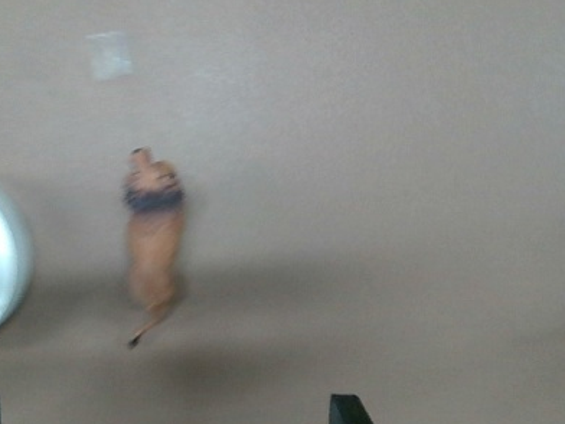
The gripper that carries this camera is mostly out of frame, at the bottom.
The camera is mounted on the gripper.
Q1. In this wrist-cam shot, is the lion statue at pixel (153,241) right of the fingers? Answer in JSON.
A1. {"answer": false}

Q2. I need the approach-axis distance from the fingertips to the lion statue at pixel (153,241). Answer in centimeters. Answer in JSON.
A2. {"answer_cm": 15.5}

